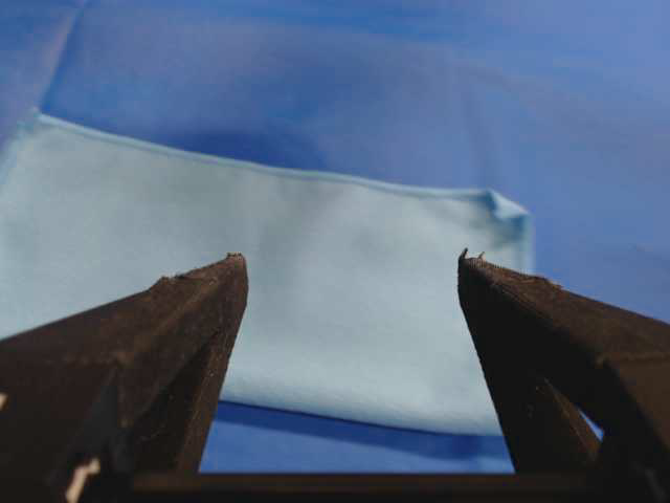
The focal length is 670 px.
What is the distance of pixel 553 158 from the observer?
0.425m

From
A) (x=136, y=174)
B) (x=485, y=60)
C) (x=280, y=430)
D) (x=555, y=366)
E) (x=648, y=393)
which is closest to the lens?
(x=648, y=393)

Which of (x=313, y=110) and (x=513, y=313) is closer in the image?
(x=513, y=313)

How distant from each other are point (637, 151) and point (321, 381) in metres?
0.270

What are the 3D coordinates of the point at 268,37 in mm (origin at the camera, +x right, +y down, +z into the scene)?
(-39, -150, 474)

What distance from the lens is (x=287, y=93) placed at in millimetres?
440

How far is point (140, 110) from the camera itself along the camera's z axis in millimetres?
419

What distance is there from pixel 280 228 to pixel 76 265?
0.109 metres

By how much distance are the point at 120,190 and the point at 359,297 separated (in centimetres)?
14.9

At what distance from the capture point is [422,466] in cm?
30.0

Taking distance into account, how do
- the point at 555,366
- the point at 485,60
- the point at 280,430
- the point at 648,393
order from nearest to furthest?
1. the point at 648,393
2. the point at 555,366
3. the point at 280,430
4. the point at 485,60

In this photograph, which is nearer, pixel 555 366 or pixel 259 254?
pixel 555 366

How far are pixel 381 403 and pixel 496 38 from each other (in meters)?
0.311

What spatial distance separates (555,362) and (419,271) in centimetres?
26.3

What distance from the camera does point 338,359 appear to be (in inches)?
12.76

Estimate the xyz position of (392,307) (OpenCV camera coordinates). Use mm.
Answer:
(36, 31, 344)

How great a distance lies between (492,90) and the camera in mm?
460

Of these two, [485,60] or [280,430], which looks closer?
[280,430]

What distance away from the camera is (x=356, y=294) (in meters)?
0.347

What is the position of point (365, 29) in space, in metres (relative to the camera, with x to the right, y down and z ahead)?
(0.032, -0.160, 0.489)

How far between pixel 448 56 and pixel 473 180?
0.395 ft

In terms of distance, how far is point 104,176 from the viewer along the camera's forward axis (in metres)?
0.383

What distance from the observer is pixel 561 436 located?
0.368 ft
